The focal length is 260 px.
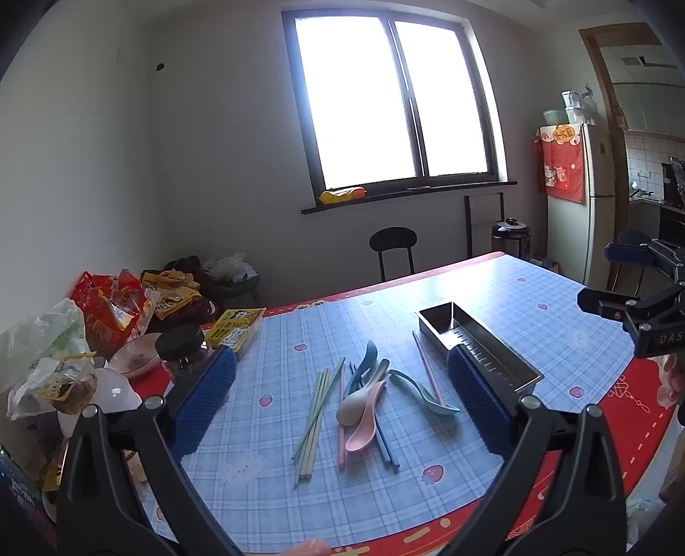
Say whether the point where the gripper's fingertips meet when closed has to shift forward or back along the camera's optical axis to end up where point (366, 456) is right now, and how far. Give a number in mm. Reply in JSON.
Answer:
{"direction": "forward", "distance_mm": 144}

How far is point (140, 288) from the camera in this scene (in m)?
0.638

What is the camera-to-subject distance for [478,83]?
1425 millimetres

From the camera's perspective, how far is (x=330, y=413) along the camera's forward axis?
35.8cm

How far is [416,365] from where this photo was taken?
0.424 meters

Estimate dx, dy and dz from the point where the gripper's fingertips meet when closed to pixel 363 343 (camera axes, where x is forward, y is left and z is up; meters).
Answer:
(0.390, -0.043, -0.104)

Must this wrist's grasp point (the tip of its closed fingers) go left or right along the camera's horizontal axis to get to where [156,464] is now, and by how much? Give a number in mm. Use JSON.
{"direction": "left", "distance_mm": 45}

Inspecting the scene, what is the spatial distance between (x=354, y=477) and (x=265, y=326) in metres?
0.470

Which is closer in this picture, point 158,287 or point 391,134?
point 158,287

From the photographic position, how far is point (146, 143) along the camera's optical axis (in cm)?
98.0

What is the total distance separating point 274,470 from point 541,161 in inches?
90.67

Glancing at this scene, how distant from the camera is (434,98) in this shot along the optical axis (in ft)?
4.736

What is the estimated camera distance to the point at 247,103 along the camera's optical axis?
1142 mm

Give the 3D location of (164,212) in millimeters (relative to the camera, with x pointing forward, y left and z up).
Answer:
(1180, 974, 340)

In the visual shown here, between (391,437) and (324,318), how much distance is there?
0.381 meters

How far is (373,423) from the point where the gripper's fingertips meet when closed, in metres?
0.247

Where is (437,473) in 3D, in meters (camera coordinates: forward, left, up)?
(0.228, -0.111, -0.232)

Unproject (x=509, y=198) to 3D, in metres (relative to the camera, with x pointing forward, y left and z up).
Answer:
(1.617, -1.242, 0.563)

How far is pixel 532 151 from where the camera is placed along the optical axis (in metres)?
1.462

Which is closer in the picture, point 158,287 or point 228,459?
point 228,459

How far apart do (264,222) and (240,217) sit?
13.2cm

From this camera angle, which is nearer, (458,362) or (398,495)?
(458,362)

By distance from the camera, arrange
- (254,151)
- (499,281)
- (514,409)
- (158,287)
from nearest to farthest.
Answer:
(514,409) < (499,281) < (158,287) < (254,151)

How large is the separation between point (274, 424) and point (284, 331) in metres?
0.284

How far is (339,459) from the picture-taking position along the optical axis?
273 millimetres

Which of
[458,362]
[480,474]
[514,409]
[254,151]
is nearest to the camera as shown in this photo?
[514,409]

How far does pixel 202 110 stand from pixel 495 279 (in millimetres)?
1560
